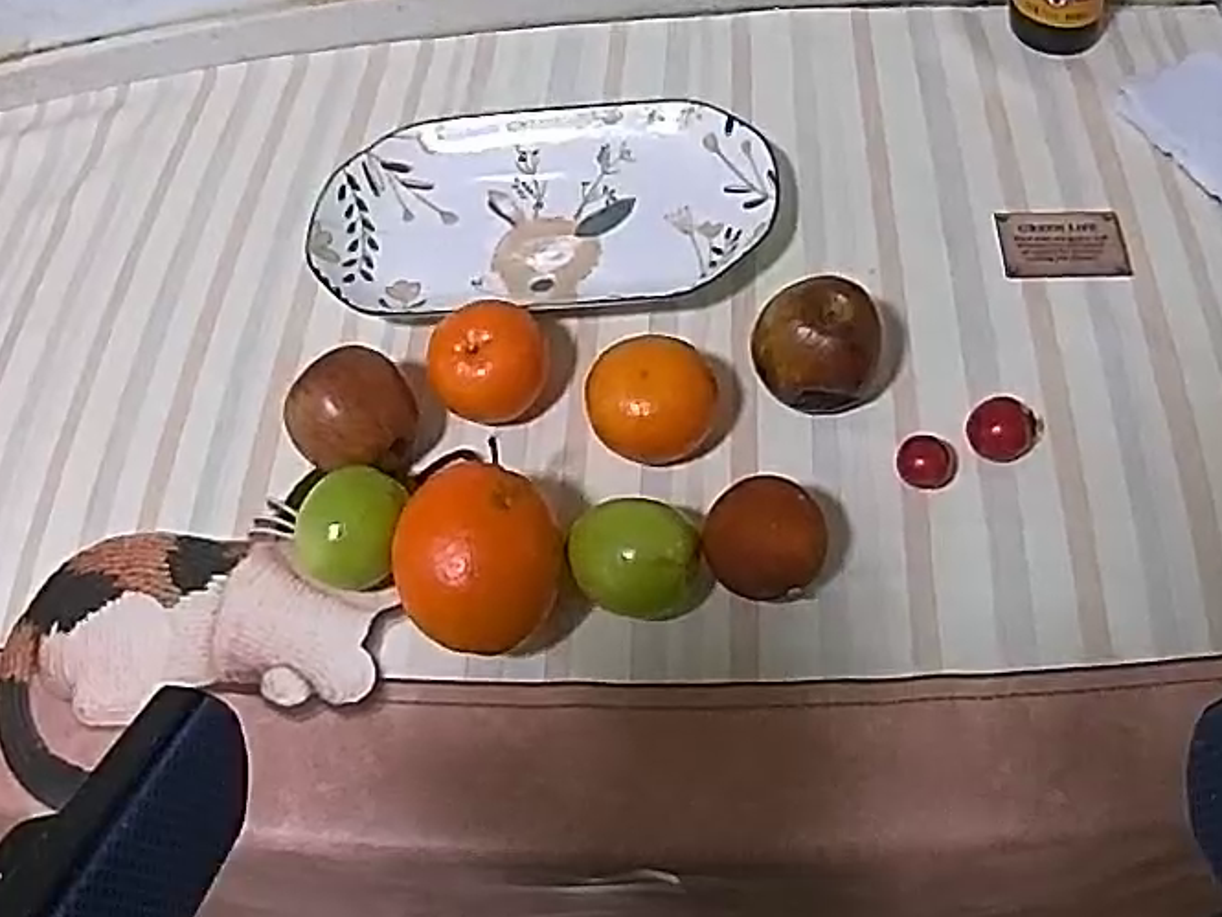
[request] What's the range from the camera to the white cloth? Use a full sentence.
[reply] The estimated depth of the white cloth from the camera is 65.4 centimeters.
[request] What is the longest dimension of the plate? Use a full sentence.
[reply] Measured along its longest side, the plate is about 27.8 centimeters.
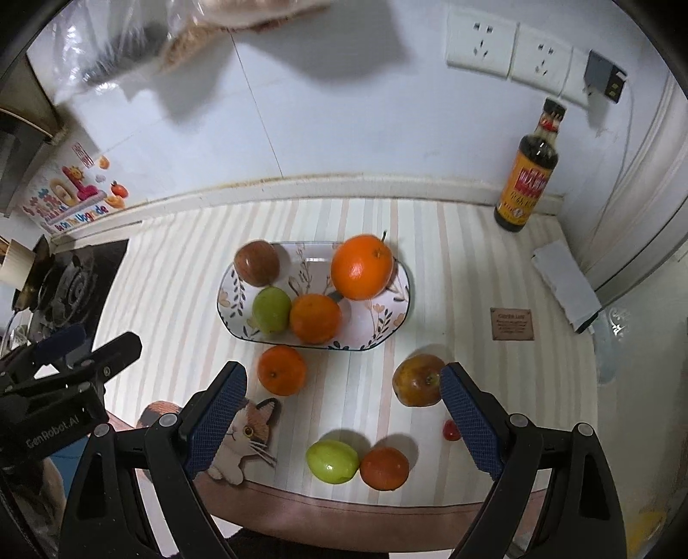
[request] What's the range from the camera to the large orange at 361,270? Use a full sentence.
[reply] The estimated depth of the large orange at 361,270 from the camera is 30.7 centimeters.
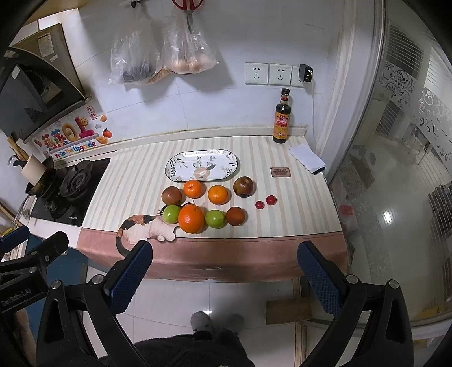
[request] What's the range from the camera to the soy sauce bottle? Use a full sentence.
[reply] The estimated depth of the soy sauce bottle from the camera is 59.1 centimeters.
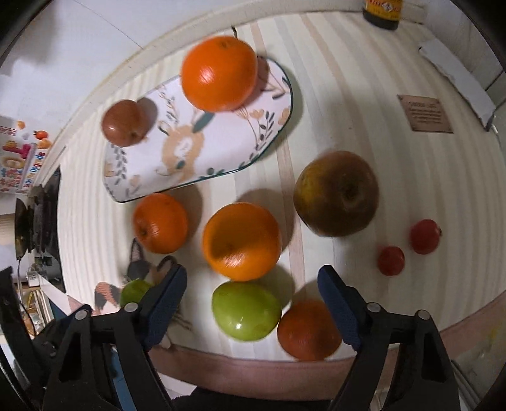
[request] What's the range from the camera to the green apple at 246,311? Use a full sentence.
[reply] The estimated depth of the green apple at 246,311 from the camera is 13.4 centimeters.
